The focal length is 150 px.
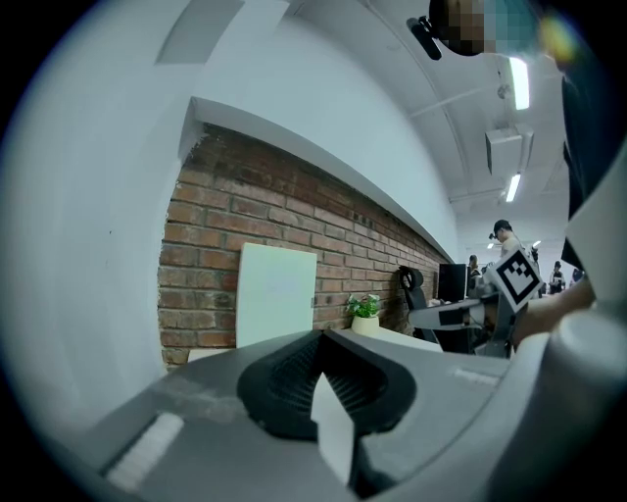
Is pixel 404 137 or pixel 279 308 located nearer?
pixel 279 308

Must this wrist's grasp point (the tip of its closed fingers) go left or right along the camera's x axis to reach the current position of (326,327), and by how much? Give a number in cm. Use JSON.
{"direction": "right", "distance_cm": 3.3}

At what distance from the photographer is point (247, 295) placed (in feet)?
1.176

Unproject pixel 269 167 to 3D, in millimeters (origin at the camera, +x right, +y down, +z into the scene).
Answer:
(-168, -310, 471)

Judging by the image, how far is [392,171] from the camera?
688mm

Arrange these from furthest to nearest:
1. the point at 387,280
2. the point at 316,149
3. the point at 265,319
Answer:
1. the point at 387,280
2. the point at 316,149
3. the point at 265,319

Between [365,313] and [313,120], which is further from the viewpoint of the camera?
[365,313]

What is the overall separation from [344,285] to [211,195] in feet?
2.005

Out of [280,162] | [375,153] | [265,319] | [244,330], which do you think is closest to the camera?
[244,330]

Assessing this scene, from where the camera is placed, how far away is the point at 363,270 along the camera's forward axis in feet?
2.436

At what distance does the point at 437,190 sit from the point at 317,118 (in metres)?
1.834

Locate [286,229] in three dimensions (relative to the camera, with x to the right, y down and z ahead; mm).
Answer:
(-106, -84, 505)

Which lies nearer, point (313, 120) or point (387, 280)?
point (313, 120)

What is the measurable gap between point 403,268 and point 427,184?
947mm

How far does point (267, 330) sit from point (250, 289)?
0.441 ft

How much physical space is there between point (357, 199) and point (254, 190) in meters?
0.518

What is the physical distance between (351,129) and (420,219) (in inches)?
31.19

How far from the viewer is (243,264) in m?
0.356

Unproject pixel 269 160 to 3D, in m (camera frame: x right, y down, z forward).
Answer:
(-0.170, -0.340, 0.470)

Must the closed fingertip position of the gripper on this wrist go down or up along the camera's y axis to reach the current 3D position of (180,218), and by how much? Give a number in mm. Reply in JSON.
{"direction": "up", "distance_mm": 151}

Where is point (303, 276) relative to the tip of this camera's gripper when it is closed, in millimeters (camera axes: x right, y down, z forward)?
(-51, 20, 352)

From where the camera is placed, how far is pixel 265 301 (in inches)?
15.28

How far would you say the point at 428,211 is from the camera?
42.79 inches

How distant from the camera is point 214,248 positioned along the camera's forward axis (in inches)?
14.51

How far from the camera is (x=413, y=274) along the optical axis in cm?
77.0

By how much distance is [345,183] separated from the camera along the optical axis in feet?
2.268

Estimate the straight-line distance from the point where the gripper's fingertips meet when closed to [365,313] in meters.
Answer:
0.576
